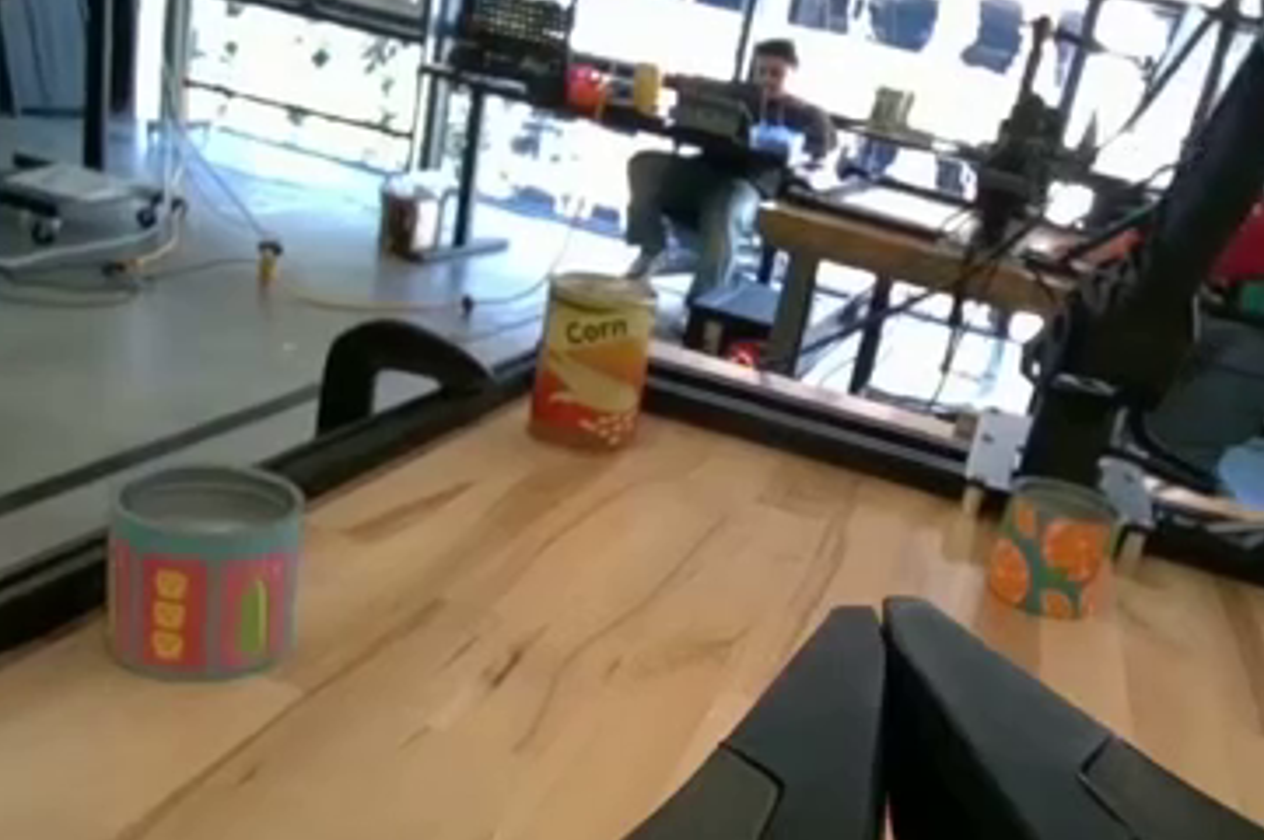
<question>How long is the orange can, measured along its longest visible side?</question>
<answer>roughly 10.2 cm</answer>
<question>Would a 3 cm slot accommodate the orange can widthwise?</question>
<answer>no</answer>
